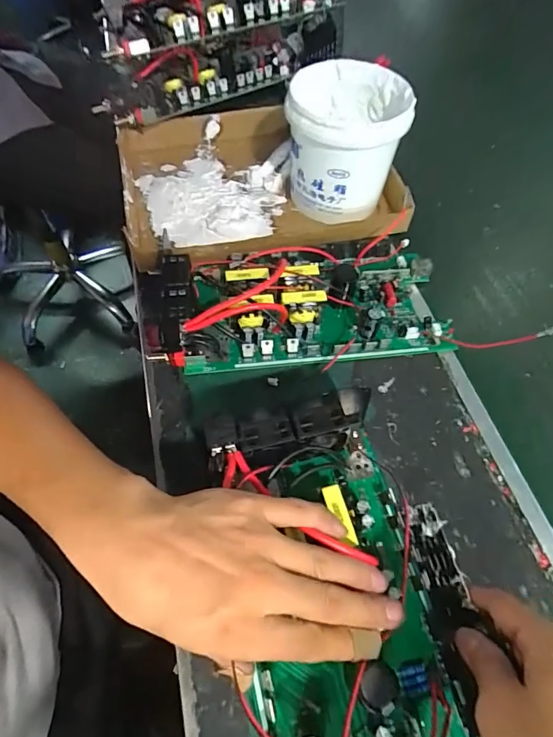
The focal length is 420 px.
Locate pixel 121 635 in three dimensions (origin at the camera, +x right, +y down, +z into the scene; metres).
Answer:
(-0.154, 0.265, 0.416)

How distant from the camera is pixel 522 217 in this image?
88.9 cm

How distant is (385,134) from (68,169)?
2.453 ft

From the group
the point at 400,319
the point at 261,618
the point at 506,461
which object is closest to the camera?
the point at 261,618

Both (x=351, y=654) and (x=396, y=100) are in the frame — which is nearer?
(x=351, y=654)

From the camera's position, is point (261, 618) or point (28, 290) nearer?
point (261, 618)

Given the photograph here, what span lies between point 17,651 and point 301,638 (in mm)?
231

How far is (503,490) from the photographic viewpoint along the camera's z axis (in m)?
0.338

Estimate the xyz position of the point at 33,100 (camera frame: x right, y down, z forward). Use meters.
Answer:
(-0.478, -0.526, 0.823)

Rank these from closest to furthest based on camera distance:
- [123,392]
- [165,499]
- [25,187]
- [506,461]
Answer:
1. [165,499]
2. [506,461]
3. [25,187]
4. [123,392]

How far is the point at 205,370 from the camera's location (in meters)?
0.382

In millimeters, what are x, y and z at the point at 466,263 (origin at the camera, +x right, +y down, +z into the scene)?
(471, -260, 1041)

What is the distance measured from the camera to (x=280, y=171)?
510 mm

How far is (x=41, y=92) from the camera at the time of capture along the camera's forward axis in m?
0.831

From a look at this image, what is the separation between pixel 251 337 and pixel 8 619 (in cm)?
28.8

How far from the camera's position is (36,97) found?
32.39 inches

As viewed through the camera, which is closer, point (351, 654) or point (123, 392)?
point (351, 654)

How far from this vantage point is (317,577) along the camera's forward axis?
0.794 ft

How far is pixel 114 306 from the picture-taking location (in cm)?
124.6

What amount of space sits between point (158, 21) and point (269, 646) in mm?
634

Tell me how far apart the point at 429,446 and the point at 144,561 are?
24.3 centimetres

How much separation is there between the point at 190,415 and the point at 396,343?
0.204 m

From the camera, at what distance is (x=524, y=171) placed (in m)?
0.810
